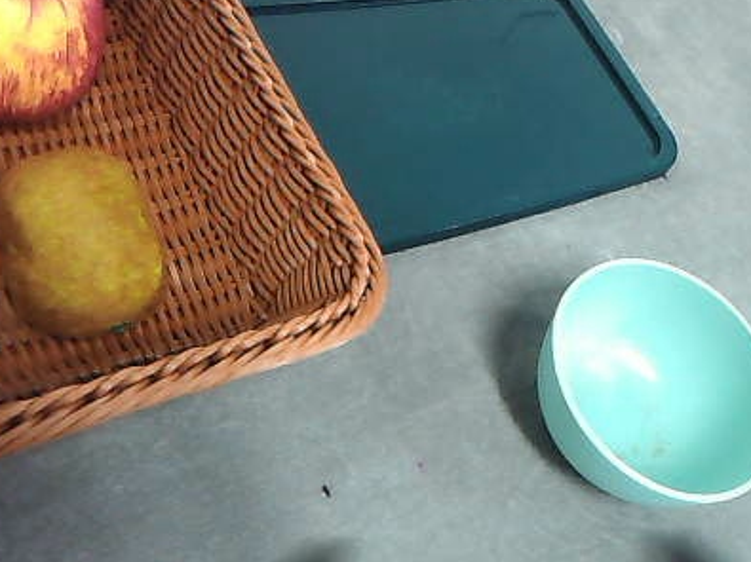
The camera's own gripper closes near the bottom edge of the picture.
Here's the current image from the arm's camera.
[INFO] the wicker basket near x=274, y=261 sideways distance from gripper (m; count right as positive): -0.098
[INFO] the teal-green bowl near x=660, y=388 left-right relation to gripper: right
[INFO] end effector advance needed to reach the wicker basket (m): 0.252
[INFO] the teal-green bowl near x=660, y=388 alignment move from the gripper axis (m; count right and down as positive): [0.081, 0.103]
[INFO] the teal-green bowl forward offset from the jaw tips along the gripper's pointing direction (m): 0.307
